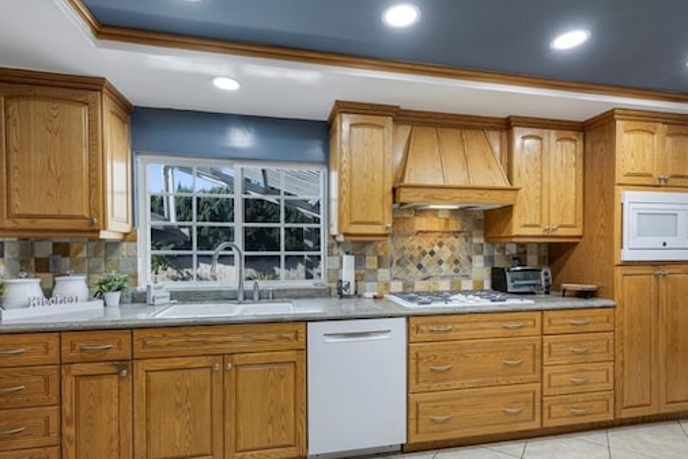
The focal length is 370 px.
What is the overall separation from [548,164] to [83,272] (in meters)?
3.44

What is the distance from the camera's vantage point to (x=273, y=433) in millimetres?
2062

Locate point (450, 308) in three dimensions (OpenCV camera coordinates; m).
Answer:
(0.67, 0.51, 2.33)

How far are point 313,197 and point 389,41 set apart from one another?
1.33 metres

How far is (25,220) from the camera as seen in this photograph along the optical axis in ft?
6.86

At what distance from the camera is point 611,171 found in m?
2.70

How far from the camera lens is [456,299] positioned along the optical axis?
2630 millimetres

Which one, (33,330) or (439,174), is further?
(439,174)

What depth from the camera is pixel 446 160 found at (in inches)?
107

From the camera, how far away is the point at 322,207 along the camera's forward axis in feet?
9.67

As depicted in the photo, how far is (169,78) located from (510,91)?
2.06m

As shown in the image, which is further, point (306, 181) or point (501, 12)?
point (306, 181)

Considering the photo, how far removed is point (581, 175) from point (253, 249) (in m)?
2.61

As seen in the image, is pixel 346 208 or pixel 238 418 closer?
pixel 238 418

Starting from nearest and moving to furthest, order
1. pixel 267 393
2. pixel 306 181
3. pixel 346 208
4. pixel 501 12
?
pixel 501 12
pixel 267 393
pixel 346 208
pixel 306 181

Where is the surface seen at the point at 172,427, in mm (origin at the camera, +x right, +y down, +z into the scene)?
(-931, 1072, 1950)

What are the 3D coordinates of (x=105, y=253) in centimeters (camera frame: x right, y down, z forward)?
(-165, 17, 255)

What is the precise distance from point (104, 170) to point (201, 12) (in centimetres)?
110

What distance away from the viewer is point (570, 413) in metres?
2.49

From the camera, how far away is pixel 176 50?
6.33 ft

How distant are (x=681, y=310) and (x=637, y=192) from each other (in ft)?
3.15

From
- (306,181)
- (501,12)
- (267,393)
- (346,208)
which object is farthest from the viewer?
(306,181)

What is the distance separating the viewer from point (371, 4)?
5.49 feet
